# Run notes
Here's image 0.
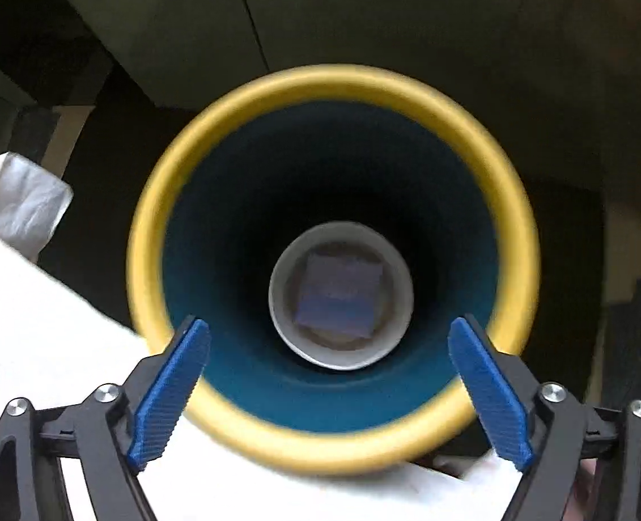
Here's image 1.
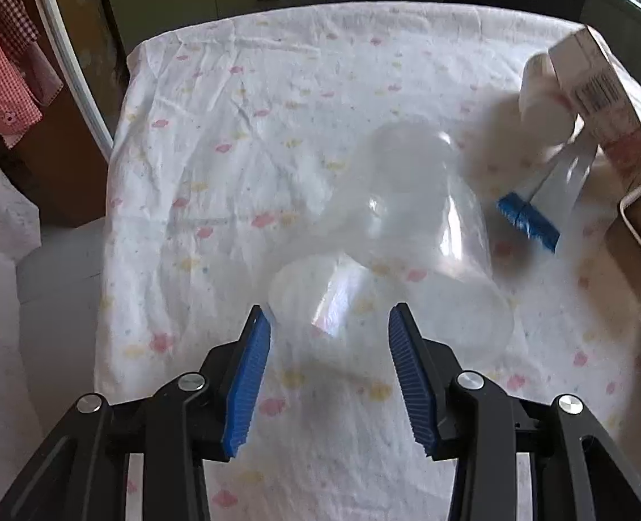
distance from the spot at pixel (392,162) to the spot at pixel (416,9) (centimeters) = 21.4
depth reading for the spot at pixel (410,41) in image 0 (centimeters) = 42.2
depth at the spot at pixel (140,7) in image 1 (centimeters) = 90.5
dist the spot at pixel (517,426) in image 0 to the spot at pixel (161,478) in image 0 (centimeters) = 17.9
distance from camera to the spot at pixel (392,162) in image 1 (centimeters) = 18.3
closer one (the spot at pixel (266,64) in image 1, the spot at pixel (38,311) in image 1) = spot at pixel (266,64) in image 1
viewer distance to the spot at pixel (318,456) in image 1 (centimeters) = 11.6
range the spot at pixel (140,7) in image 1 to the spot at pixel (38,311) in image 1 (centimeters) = 113.0
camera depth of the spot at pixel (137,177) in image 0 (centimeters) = 85.9
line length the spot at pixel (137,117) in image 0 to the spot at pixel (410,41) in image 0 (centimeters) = 85.7
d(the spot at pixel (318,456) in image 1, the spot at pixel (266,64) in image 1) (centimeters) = 25.5
